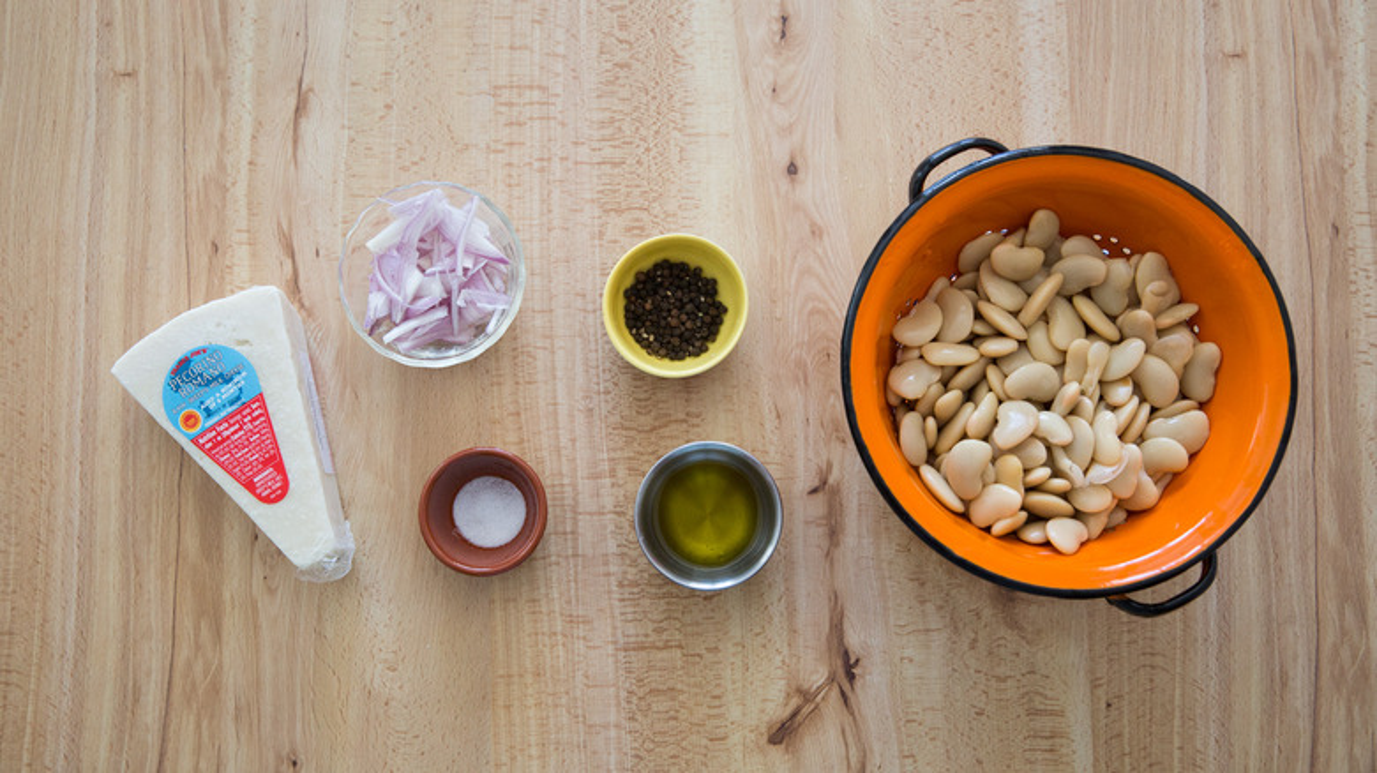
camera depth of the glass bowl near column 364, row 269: 22.5 inches.
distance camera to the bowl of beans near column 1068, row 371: 20.5 inches.
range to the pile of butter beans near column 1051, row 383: 20.4 inches.
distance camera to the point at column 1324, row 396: 22.8 inches.
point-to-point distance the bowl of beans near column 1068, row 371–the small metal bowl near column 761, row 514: 6.8 inches.
